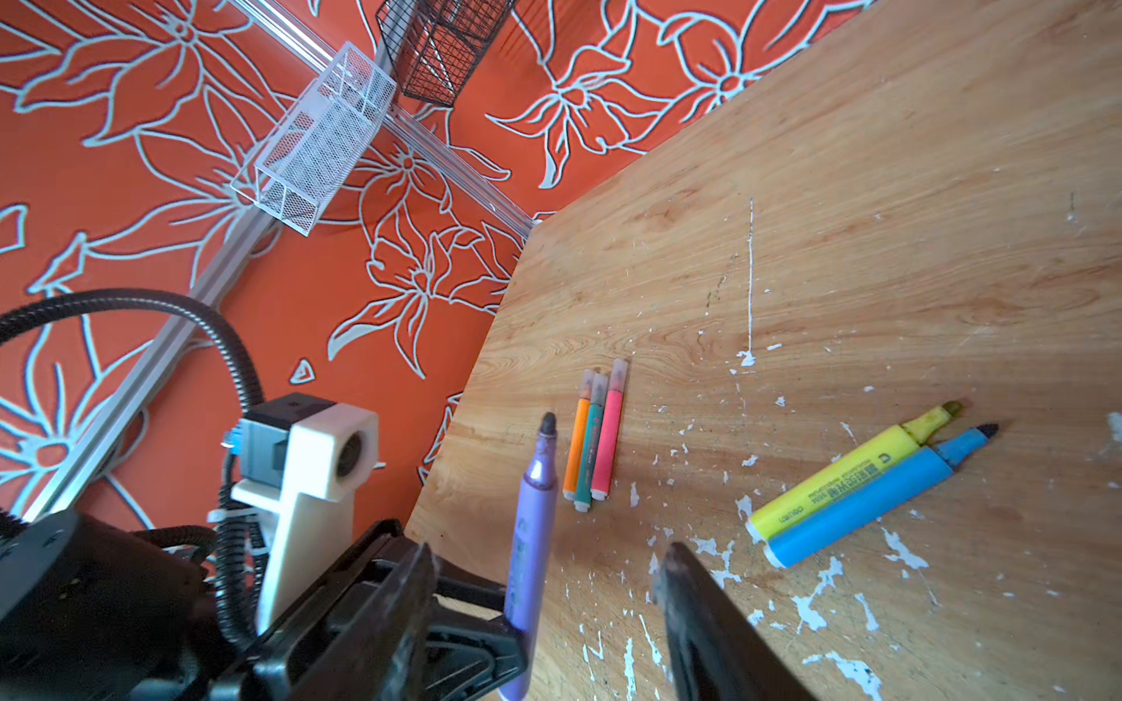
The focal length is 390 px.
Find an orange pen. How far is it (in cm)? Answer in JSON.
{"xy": [586, 383], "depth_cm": 44.4}
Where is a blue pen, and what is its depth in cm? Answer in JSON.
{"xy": [932, 463], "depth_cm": 19.1}
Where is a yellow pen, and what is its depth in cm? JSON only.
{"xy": [882, 451], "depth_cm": 20.9}
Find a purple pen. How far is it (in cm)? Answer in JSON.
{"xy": [539, 480], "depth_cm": 15.1}
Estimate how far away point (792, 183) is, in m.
0.359
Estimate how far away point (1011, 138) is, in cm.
24.0
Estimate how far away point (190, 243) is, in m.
0.597
